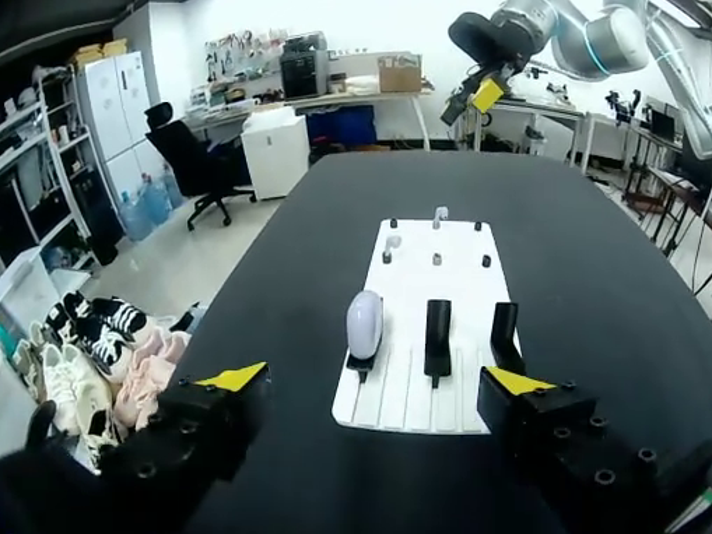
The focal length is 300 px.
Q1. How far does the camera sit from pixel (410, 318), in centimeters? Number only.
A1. 28.5

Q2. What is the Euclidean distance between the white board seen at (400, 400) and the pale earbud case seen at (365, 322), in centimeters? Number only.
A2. 7.1

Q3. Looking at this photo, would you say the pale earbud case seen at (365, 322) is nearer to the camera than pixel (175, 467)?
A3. No.

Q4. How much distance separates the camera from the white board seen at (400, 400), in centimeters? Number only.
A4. 21.8

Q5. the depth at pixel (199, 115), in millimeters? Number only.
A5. 2489

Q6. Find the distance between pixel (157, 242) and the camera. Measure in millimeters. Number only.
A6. 2167

